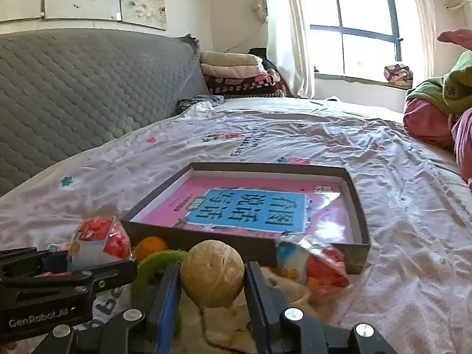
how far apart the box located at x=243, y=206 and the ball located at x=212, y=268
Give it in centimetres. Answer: approx 25.8 cm
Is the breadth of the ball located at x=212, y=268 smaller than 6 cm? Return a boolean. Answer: true
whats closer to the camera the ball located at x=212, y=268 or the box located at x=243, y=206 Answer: Should be the ball.
